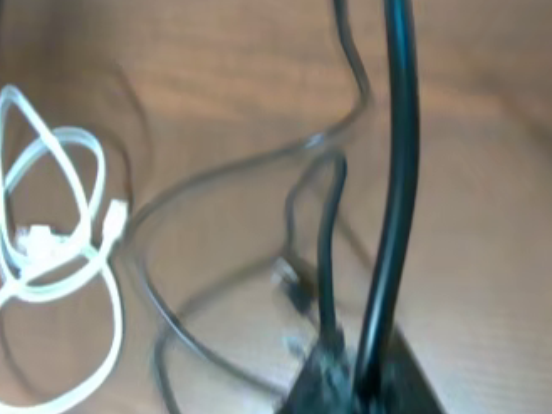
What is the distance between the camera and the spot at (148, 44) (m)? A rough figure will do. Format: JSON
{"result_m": 0.36}
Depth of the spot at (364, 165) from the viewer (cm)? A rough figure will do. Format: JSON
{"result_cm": 29}
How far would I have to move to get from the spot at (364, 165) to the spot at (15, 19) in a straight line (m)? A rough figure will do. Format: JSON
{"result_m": 0.28}
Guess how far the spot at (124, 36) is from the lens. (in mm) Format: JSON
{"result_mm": 371}
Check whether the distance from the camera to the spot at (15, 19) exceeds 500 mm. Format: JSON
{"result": false}
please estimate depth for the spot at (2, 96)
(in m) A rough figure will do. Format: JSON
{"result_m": 0.40}
